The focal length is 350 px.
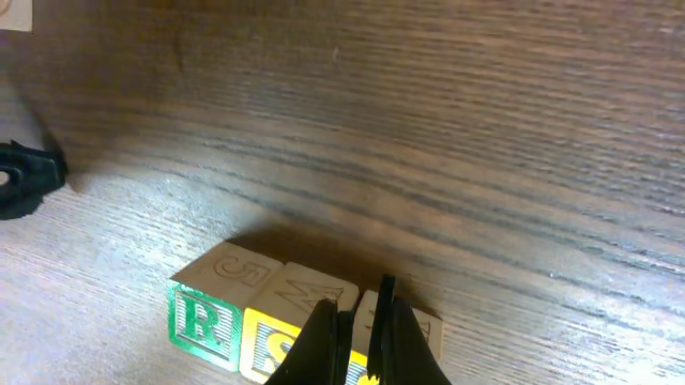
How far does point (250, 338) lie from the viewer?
113mm

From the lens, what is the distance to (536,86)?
0.307 feet

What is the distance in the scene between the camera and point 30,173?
0.489 ft

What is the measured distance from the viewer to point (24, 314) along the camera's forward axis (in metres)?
0.215

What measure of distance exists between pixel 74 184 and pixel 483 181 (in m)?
0.179

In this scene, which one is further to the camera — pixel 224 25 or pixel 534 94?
pixel 224 25

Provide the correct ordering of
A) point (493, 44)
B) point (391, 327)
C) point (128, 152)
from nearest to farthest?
point (391, 327) < point (493, 44) < point (128, 152)

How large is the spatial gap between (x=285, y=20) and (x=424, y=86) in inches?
1.90

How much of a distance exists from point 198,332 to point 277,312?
33 millimetres

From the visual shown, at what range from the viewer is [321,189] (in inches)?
4.85

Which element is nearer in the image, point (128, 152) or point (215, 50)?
point (215, 50)

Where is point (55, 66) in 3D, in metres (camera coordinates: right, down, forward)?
(-0.119, -0.052, 0.144)

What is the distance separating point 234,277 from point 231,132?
5.3 cm

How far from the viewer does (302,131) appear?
119 millimetres

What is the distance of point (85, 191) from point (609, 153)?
20.5 cm

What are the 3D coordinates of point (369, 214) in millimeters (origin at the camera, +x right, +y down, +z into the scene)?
(10, 8, 120)

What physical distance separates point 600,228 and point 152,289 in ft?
0.606

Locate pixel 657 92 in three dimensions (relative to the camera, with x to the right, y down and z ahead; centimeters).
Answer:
(7.9, -2.5, 8.6)

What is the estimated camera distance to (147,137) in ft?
0.461

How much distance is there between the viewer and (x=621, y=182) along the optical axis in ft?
0.308

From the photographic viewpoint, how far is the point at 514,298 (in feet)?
0.373

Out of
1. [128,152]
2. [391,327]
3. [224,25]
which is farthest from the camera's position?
[128,152]

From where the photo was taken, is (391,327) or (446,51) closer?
(391,327)
